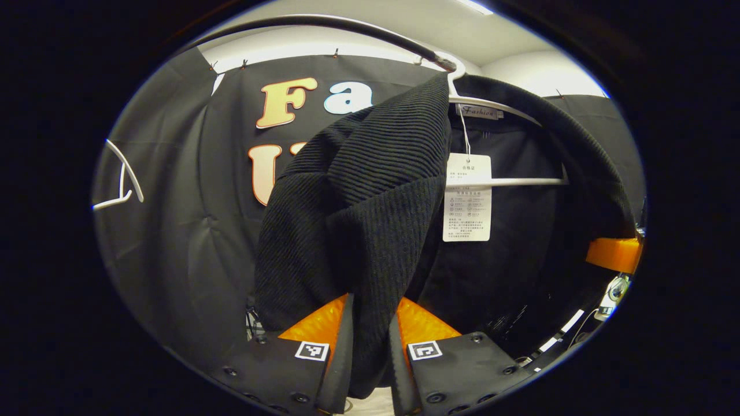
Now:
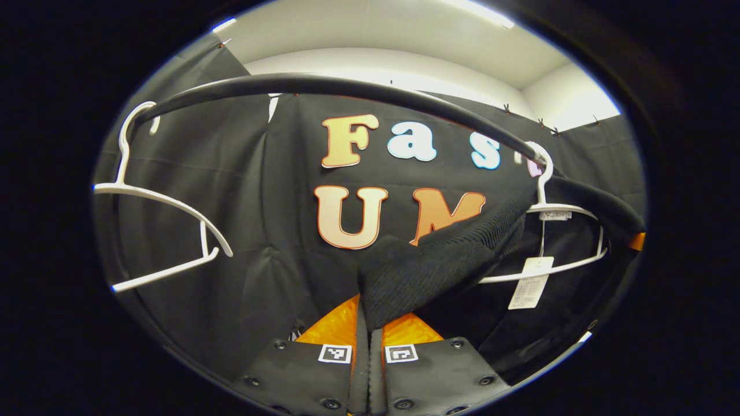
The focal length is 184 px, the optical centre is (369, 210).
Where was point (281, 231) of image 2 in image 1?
[219, 200]
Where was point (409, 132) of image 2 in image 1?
[348, 90]
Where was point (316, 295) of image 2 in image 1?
[260, 266]
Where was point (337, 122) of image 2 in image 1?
[276, 87]
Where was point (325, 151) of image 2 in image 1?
[261, 113]
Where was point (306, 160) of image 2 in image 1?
[243, 125]
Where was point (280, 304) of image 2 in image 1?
[228, 280]
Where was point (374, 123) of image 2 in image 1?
[313, 85]
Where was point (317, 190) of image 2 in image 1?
[250, 152]
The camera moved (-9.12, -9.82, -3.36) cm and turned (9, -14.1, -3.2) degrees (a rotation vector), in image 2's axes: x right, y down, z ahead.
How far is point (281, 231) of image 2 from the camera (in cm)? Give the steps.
Same point in image 1: (219, 200)
Lens distortion: too large to triangulate
Estimated depth ≈ 88.5 cm
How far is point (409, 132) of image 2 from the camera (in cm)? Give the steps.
Same point in image 1: (348, 90)
Lens distortion: too large to triangulate
Estimated depth ≈ 90.8 cm
